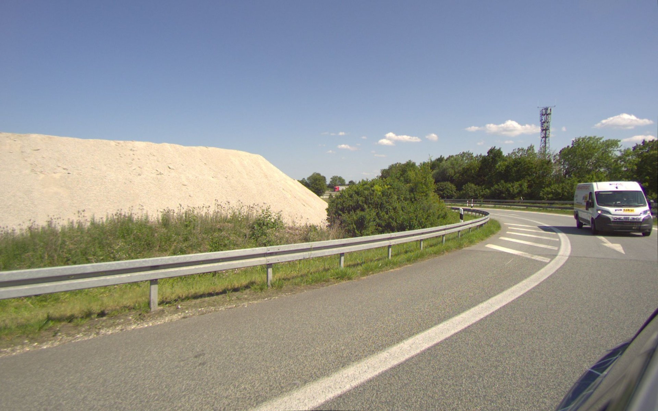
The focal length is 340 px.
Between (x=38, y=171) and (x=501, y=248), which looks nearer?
(x=501, y=248)

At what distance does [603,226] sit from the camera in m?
15.3

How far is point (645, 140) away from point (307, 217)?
156ft

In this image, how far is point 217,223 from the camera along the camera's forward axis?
54.8 ft

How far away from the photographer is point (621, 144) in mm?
53982

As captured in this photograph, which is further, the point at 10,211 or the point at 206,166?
the point at 206,166

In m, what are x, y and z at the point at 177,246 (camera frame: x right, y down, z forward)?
(-5.92, 1.73, 13.69)

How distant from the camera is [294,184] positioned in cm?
3979

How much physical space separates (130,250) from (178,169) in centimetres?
2091

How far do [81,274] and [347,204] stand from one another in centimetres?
1508

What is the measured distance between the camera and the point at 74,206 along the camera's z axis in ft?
78.6

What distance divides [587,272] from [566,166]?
64358mm

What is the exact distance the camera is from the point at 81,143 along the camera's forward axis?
98.2ft

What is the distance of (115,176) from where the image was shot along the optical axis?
2827cm

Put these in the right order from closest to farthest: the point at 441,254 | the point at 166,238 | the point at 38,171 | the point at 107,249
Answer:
1. the point at 441,254
2. the point at 107,249
3. the point at 166,238
4. the point at 38,171

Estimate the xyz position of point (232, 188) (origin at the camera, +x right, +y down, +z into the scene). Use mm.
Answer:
(-8998, -1231, 33069)

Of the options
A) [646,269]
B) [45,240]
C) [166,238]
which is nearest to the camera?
[646,269]

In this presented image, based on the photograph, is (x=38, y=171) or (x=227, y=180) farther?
(x=227, y=180)

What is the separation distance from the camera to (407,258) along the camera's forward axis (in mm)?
9193

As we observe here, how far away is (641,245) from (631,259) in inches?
146

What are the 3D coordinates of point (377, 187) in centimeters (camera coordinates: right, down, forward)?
(377, -96, 2411)

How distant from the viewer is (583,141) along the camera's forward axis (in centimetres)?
5725

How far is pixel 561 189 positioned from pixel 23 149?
6910cm
